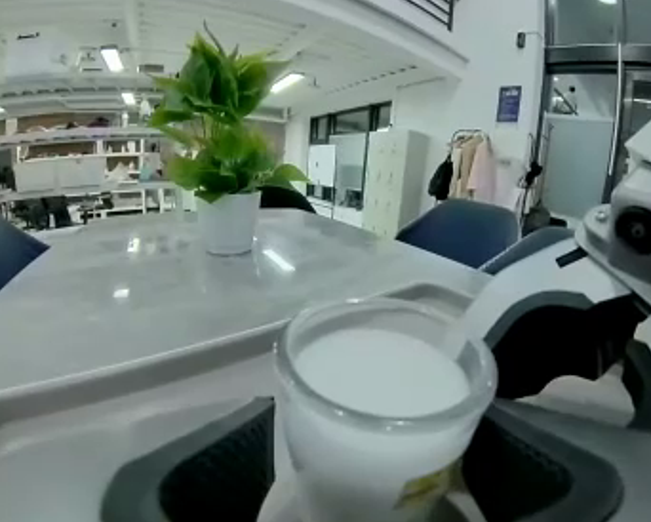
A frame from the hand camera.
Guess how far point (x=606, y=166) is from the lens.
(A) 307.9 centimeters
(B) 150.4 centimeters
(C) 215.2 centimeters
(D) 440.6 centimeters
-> C
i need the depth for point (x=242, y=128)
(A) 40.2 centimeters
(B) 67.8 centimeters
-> A
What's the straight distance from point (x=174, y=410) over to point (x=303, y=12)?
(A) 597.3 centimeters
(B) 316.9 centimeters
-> B
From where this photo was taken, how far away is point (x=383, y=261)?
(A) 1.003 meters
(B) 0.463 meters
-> B
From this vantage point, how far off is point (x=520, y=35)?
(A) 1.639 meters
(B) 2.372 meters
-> B
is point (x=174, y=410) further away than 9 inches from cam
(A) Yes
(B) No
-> B
